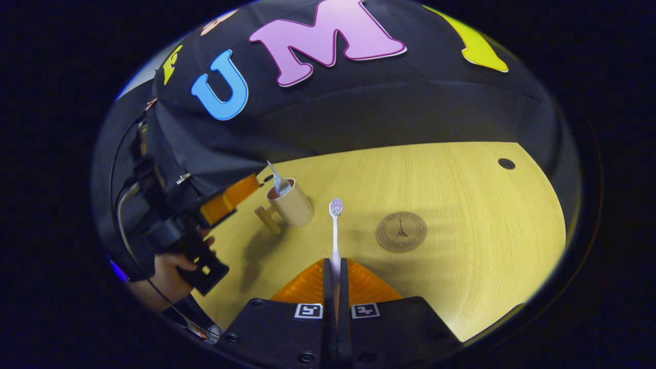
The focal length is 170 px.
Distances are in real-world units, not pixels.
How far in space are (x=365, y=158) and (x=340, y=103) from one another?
203mm

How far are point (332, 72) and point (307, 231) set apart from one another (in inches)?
17.46

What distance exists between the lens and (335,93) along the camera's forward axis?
380mm

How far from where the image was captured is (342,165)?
51.7 cm

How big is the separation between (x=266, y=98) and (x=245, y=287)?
1.944ft

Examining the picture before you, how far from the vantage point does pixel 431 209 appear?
10.37 inches

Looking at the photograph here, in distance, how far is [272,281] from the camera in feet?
0.847

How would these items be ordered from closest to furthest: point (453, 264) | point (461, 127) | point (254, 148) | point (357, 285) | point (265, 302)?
point (265, 302) → point (357, 285) → point (453, 264) → point (461, 127) → point (254, 148)

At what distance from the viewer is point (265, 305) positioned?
2.46 inches

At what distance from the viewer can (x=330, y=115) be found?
448mm

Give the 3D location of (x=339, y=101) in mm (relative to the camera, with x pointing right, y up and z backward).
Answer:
(27, 275, -400)

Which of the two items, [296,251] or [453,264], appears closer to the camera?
[453,264]

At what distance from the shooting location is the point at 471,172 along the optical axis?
0.280 m

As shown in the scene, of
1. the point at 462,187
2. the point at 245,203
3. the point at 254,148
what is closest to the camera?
the point at 462,187

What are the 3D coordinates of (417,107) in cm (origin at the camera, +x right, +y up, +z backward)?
(23.4, 24.4, -34.3)

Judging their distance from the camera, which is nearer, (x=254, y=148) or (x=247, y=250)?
(x=247, y=250)

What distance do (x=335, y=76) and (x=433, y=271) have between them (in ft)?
1.659

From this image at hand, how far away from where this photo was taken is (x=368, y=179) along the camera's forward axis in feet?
1.338

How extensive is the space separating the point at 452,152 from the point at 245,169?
2.956ft

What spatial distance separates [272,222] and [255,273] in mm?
138

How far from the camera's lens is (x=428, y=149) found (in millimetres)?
409

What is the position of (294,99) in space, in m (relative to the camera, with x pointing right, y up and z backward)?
(-0.103, 0.305, -0.420)

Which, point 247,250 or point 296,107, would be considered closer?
point 247,250
